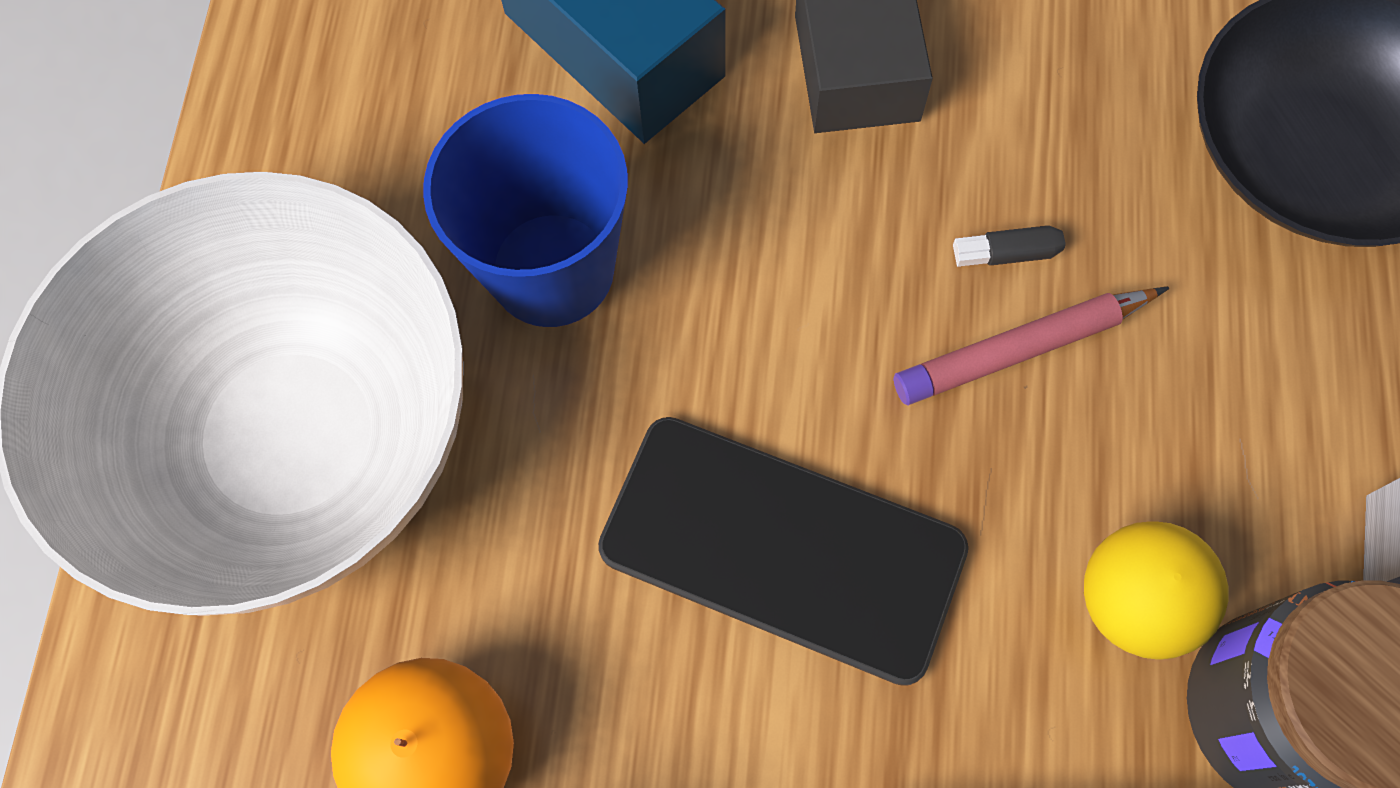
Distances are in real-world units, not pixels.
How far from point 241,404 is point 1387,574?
1.672 feet

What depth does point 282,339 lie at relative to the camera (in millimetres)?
600

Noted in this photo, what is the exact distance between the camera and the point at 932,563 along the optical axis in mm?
557

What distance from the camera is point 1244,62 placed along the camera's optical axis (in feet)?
2.065

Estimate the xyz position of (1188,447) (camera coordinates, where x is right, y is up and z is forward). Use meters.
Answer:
(0.222, -0.024, 0.581)

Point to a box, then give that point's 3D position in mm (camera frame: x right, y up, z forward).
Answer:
(863, 62), at (77, 156, 603)

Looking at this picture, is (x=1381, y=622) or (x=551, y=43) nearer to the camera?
(x=1381, y=622)

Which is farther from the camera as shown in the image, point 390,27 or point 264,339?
point 390,27

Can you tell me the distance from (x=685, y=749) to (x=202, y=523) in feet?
0.774

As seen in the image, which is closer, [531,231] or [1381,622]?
[1381,622]

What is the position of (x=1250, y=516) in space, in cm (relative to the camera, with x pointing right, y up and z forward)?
(24.5, -5.5, 57.0)

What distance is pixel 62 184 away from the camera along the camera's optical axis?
4.683 feet

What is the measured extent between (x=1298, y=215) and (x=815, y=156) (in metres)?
0.231

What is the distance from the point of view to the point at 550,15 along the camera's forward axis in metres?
0.610

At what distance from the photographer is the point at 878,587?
55.4 cm

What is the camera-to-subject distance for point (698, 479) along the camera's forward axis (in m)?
0.572

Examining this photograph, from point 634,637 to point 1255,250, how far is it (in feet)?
1.137

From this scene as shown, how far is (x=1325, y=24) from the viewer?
24.79 inches

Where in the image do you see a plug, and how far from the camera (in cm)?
(1009, 246), 60.1 cm
